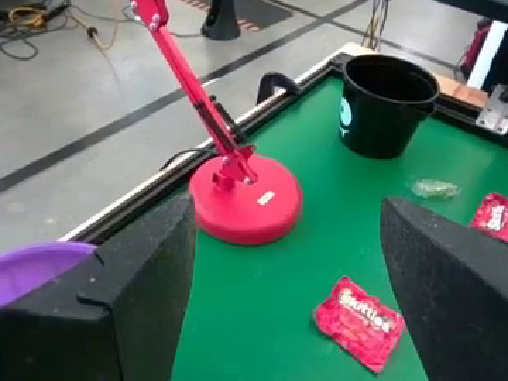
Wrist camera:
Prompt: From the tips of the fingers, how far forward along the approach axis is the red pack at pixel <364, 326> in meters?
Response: The fingertips would come level with the red pack at pixel <364, 326> after a forward move of 0.278 metres.

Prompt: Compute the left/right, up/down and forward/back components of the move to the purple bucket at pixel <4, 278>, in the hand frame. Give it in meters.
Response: The displacement from the fingertips to the purple bucket at pixel <4, 278> in the end-effector frame is 0.198 metres to the left, 0.167 metres down and 0.193 metres forward.

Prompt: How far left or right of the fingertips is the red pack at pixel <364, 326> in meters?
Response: Measured sideways from the fingers, the position of the red pack at pixel <364, 326> is 0.109 metres to the right.

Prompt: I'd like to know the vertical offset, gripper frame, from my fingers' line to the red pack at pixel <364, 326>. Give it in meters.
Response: In the gripper's frame, the red pack at pixel <364, 326> sits relative to its pointing line, up or down, at 0.290 metres down.

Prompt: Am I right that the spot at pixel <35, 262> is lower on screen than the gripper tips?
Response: Yes.

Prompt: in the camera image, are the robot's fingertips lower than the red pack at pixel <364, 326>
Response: No.

